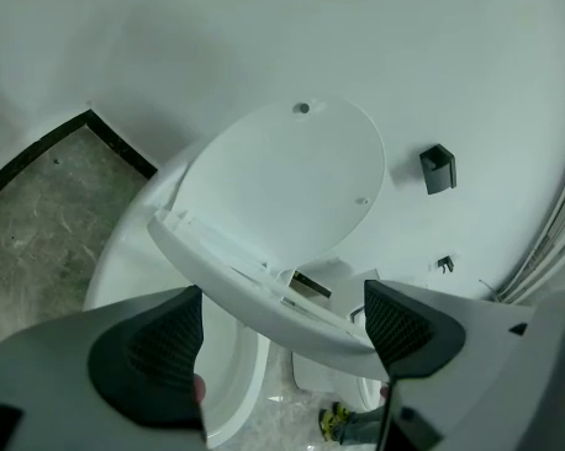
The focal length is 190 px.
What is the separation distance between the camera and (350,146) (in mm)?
307

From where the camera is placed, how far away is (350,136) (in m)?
0.294

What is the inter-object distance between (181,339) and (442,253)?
161.4cm

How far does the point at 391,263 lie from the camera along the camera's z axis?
3.926 ft

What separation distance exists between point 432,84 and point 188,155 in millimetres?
730

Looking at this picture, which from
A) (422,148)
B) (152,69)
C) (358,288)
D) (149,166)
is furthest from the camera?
(358,288)

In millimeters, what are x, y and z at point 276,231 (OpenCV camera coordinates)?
(-12, 13, 419)

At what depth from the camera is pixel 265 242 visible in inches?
17.13

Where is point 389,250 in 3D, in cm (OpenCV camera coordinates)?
(65.8, 17.1, 107.7)

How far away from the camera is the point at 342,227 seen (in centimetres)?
43.1

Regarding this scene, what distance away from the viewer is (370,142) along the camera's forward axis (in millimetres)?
305

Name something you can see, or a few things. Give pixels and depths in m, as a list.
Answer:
- upright lid [286, 182]: 0.344 m

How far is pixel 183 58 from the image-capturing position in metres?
0.381

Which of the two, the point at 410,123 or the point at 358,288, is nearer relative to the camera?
the point at 410,123

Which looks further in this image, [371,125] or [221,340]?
[221,340]

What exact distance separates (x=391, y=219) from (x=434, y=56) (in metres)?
0.729

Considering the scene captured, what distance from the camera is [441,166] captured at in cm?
53.2
